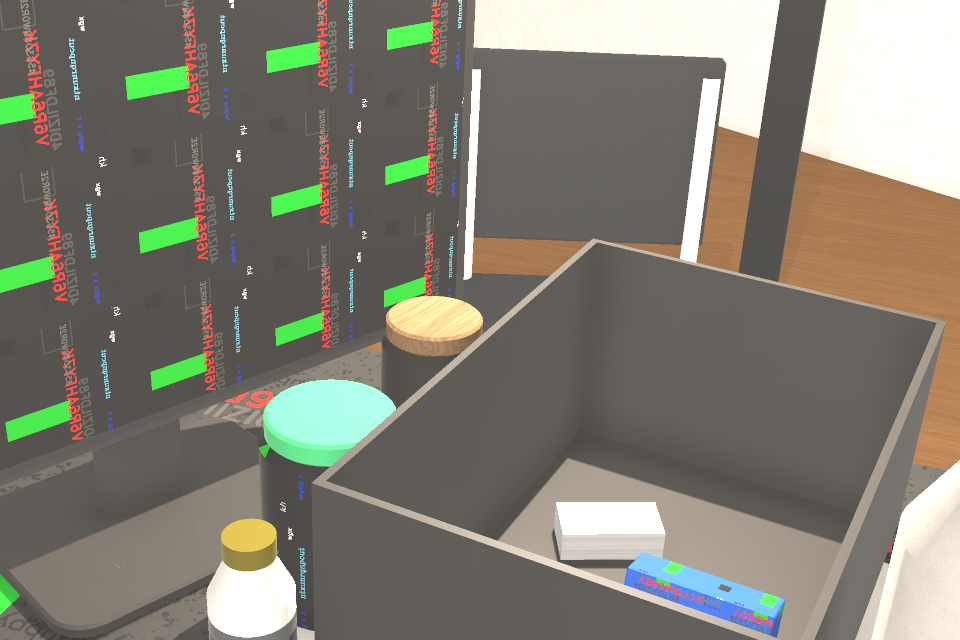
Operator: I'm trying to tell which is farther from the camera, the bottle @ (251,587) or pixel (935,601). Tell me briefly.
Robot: Of the bottle @ (251,587) and pixel (935,601), the more remote from the camera is the bottle @ (251,587).
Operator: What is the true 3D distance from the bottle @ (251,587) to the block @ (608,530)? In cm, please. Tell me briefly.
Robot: Measured in 3D, the distance from the bottle @ (251,587) to the block @ (608,530) is 28.5 cm.
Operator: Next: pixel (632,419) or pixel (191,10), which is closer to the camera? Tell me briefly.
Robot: Between pixel (191,10) and pixel (632,419), the nearer to the camera turns out to be pixel (191,10).
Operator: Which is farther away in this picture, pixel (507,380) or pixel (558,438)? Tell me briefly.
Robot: Of pixel (507,380) and pixel (558,438), the one with the larger depth is pixel (558,438).
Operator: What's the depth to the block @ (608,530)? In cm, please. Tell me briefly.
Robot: In this image, the depth of the block @ (608,530) is roughly 87.2 cm.
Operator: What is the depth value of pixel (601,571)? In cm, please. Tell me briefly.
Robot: Pixel (601,571) is at a depth of 86.6 cm.
